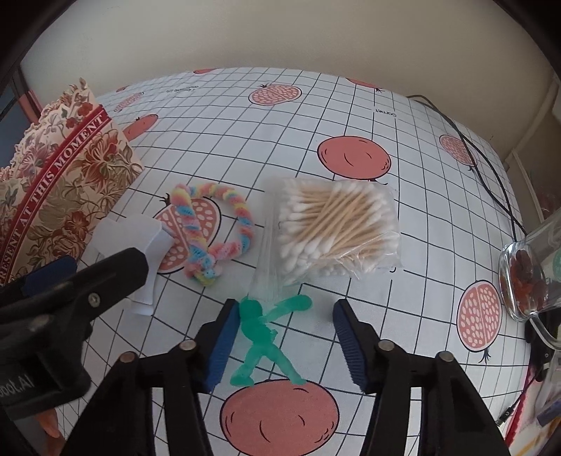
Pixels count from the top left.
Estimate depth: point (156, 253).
12.6 cm
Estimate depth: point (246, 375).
11.1 cm
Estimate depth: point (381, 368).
6.5 cm
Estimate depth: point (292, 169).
17.3 cm
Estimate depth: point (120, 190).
16.2 cm
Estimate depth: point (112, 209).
16.2 cm
